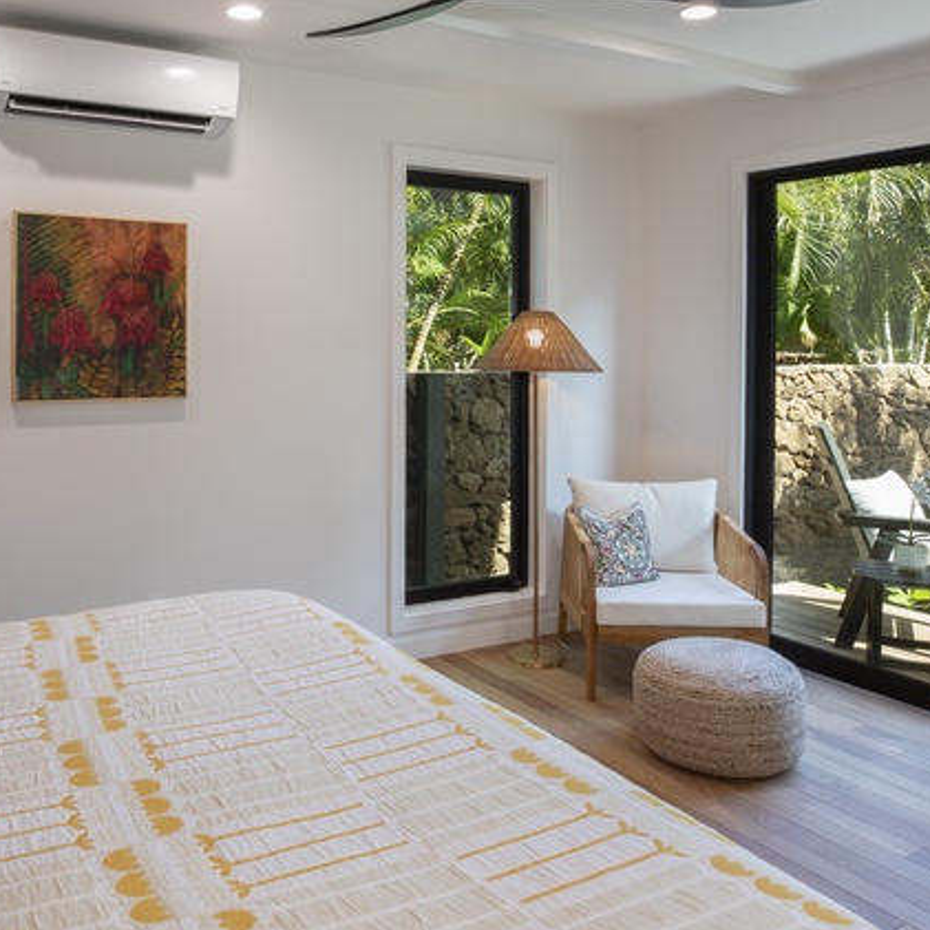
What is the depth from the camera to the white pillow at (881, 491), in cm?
407.8
